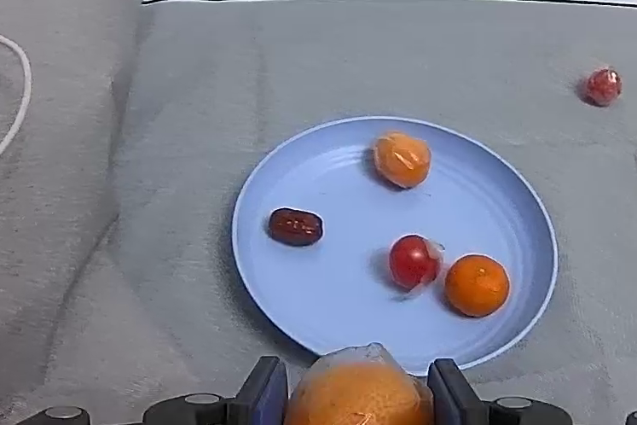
Q: Dragging a cursor across the photo from the right edge to the left edge, which would it pass first, the wrinkled dark-red date or the wrapped red fruit at (600, 85)?
A: the wrapped red fruit
Q: Passing an item from the spot of the smooth small mandarin at (475, 284) to the spot of the wrapped red fruit at (600, 85), which image direction does it move: right or left?
A: right
Q: Is there more horizontal room between the smooth small mandarin at (475, 284) and the right edge of the photo than between it and the left edge?
A: no
